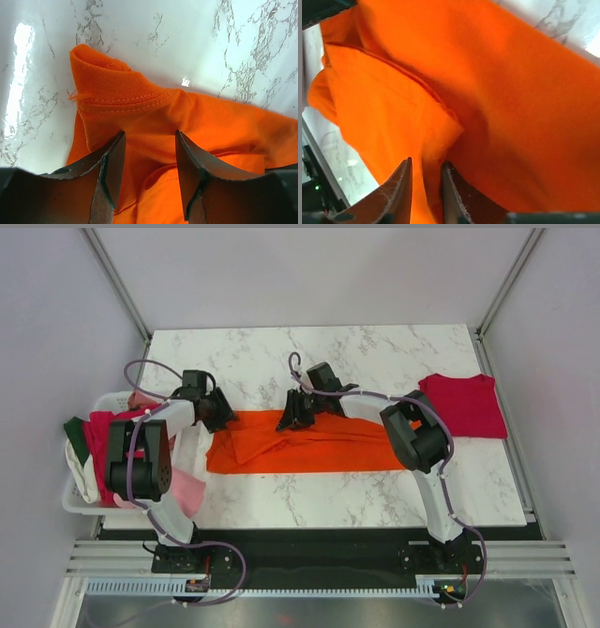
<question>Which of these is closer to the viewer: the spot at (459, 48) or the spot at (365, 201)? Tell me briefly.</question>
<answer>The nearer one is the spot at (365, 201).</answer>
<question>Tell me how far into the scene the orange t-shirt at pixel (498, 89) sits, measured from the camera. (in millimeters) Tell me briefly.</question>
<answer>I'd estimate 125 millimetres.</answer>
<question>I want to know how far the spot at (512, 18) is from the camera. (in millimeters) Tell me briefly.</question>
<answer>The spot at (512, 18) sits about 118 millimetres away.</answer>
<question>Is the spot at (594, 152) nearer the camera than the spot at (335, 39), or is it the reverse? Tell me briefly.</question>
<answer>The spot at (594, 152) is nearer the lens.</answer>
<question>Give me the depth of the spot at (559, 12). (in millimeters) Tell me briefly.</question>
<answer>109 millimetres, roughly.</answer>
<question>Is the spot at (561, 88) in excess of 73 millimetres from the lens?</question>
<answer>Yes.</answer>
